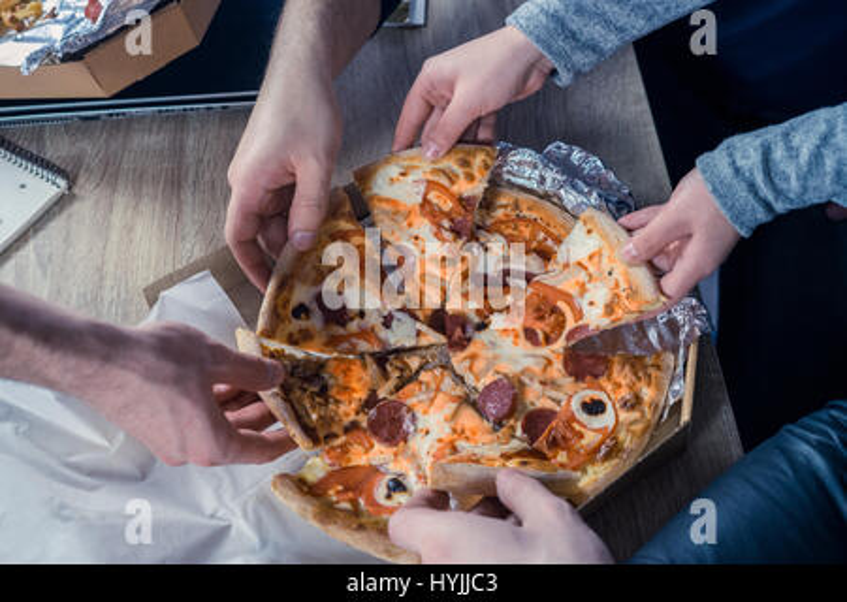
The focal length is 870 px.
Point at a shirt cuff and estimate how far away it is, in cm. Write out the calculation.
Pixel: (733, 189)
Edges: (710, 151), (755, 228)
Span in the image = √((755 − 710)² + (228 − 151)²) = 89 px
Physical span ≈ 6.4 cm
Depth = focal length × physical span / span in the image = 870 × 6.4 / 89 = 62.6 cm
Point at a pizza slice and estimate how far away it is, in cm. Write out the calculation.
Pixel: (563, 426)
Edges: (431, 476), (669, 384)
Span in the image = √((669 − 431)² + (476 − 384)²) = 255 px
Physical span ≈ 19.5 cm
Depth = focal length × physical span / span in the image = 870 × 19.5 / 255 = 66.5 cm
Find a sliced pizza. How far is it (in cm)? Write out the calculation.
Pixel: (454, 347)
Edges: (270, 407), (657, 286)
Span in the image = √((657 − 270)² + (407 − 286)²) = 405 px
Physical span ≈ 32.8 cm
Depth = focal length × physical span / span in the image = 870 × 32.8 / 405 = 70.5 cm
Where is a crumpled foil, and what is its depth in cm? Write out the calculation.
Pixel: (614, 200)
Edges: (507, 143), (684, 390)
Span in the image = √((684 − 507)² + (390 − 143)²) = 304 px
Physical span ≈ 25.3 cm
Depth = focal length × physical span / span in the image = 870 × 25.3 / 304 = 72.4 cm
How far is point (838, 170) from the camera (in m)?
0.60
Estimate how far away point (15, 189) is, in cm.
77.5
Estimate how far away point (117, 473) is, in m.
0.65
